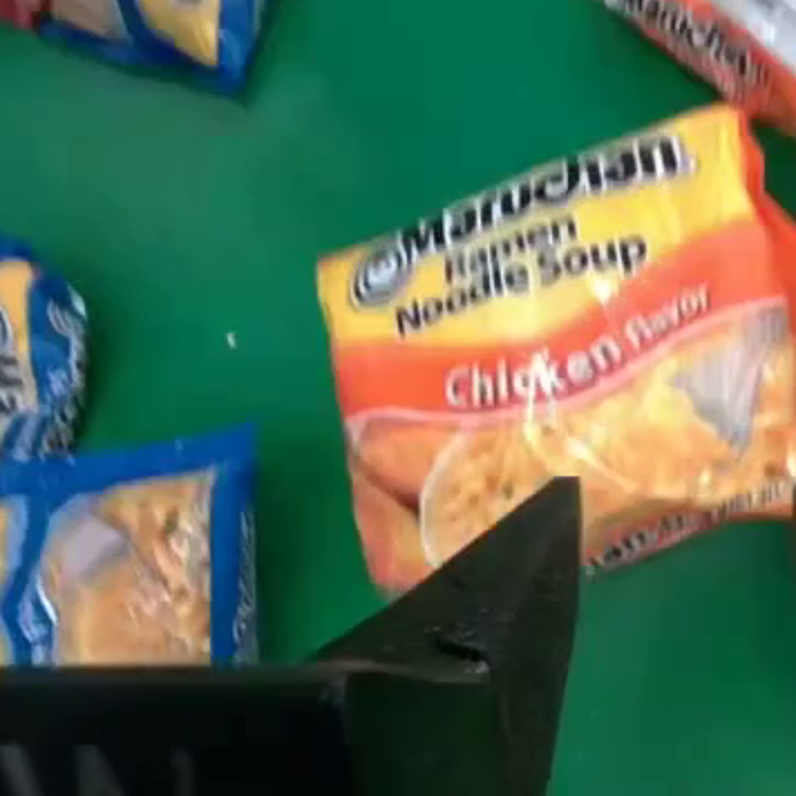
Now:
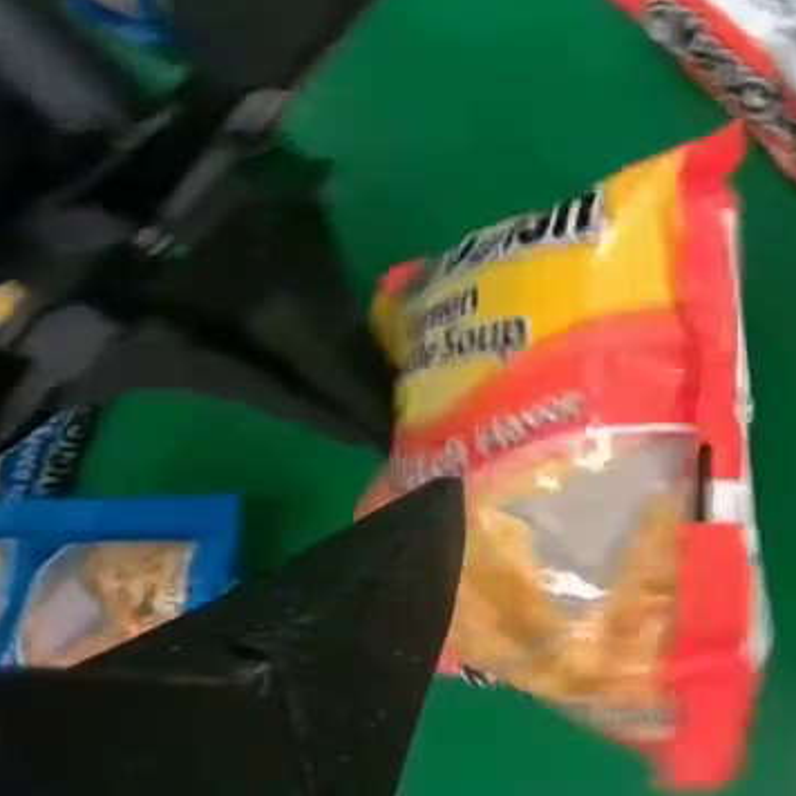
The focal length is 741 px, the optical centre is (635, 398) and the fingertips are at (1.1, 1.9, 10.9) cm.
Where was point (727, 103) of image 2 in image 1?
[676, 47]
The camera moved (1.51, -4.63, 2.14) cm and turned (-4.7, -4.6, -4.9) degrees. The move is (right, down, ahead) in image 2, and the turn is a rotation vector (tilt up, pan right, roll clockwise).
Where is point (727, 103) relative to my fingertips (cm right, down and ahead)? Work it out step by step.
Same point in image 1: (676, 47)
Lens distortion: small
Without the rotation = (676, 47) rotated by (4.7, 4.6, 4.9) degrees = (773, -27)
Shift in y = -27 - 103 = -130 px
Pixels from centre = -27 - 398 = -425 px
Depth = (focal length * move down - pixels from centre * move ahead) / shift = (741 * (-4.63) - (-425) * 2.14) / (-130) = (-3430.83 - (-909.5)) / (-130) = -2521.33 / (-130) = 19.4 cm
Right of the camera = (x - centre x) * depth / focal length = (727 - 635) * 19.4 / 741 = 2.4 cm
Down from the camera = (y - centre y) * depth / focal length = (103 - 398) * 19.4 / 741 = -7.7 cm
Offset = (right, down, depth) - fingertips = (2.4, -7.7, 19.4) - (1.1, 1.9, 10.9) = (1.3, -9.6, 8.5) cm
Between the fingers? no
